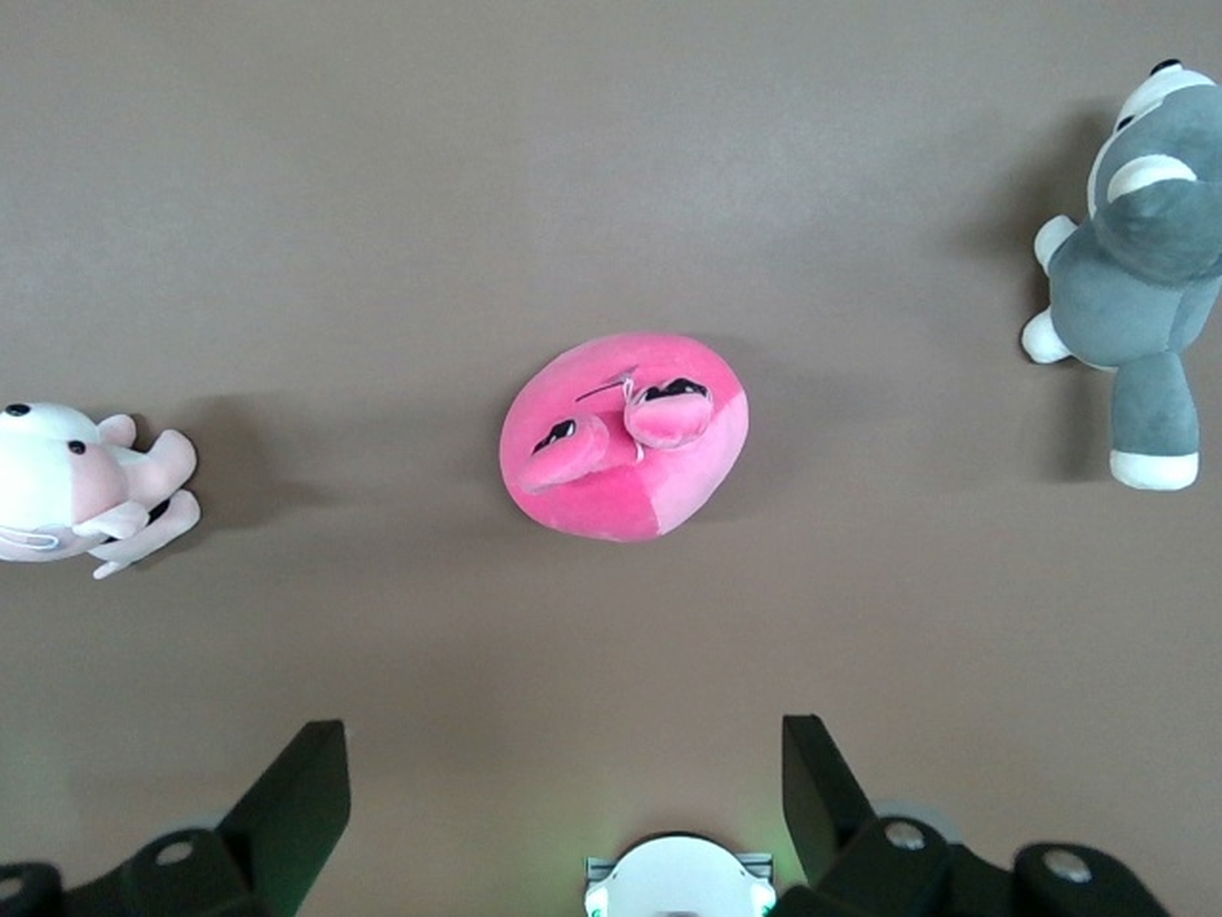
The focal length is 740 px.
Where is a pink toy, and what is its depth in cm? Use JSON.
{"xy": [625, 434], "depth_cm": 46.6}
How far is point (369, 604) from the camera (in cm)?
67.9
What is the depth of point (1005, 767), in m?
0.689
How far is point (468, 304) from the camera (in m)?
0.610
